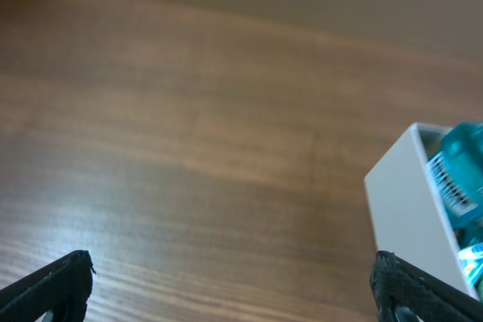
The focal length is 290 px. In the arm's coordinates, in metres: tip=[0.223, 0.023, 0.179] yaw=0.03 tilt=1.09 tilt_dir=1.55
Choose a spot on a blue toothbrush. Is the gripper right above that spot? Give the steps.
Blue toothbrush: at (477, 255)
Where the gripper would land: below the image
Error right in the image ≈ 0.258 m
Error up in the image ≈ 0.065 m
Image right, in the arm's axes = (cos(yaw), sin(yaw)) = (cos(0.03), sin(0.03)) = (1.000, 0.030)
Image up, in the arm's axes = (-sin(yaw), cos(yaw)) = (-0.030, 1.000)
Move = error right · image right + error up · image up = 0.258 · (1.000, 0.030) + 0.065 · (-0.030, 1.000) = (0.256, 0.073) m
New position = tip + move = (0.223, 0.023) + (0.256, 0.073) = (0.479, 0.096) m
Length of the move = √(0.256² + 0.073²) = 0.266 m
Lined up (within 0.02 m)? 0.266 ≥ 0.02, so no
